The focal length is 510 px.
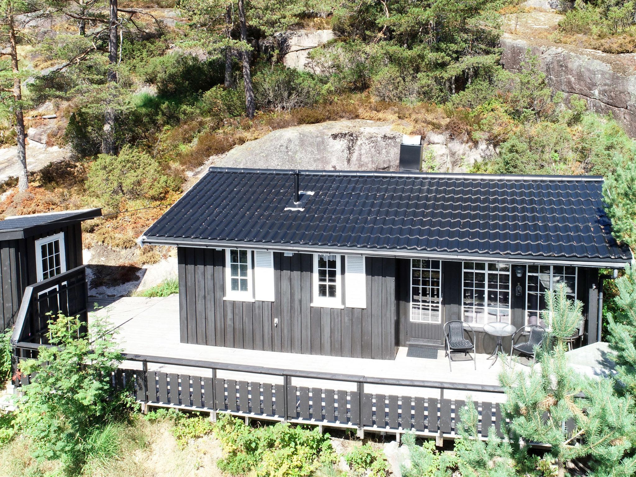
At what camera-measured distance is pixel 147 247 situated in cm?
1734

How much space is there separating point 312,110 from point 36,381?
16.4 m

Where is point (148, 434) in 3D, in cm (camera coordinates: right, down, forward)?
(-276, 318, 827)

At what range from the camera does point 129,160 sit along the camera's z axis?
777 inches

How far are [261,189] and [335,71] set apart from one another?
14914 millimetres

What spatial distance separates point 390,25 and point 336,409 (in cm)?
2020

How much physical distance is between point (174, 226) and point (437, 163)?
11557 mm

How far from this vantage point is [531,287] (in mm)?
9422

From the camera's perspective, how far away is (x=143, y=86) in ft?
90.4

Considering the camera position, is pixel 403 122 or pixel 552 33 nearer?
pixel 403 122

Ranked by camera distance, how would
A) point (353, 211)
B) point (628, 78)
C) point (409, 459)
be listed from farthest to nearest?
point (628, 78) → point (353, 211) → point (409, 459)

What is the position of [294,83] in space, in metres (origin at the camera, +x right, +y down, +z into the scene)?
(-1.07, -7.07, 23.22)

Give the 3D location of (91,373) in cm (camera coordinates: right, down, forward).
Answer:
(-355, 212, 798)

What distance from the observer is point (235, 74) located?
25.9 metres

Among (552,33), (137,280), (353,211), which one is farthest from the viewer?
(552,33)

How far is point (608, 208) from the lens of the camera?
850 cm

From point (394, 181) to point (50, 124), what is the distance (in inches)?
863

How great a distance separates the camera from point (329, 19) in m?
28.3

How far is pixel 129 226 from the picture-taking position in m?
18.1

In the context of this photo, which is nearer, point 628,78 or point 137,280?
point 137,280

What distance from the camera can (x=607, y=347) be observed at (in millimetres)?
8258

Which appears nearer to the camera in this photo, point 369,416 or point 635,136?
point 369,416

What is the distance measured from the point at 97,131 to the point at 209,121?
16.2ft
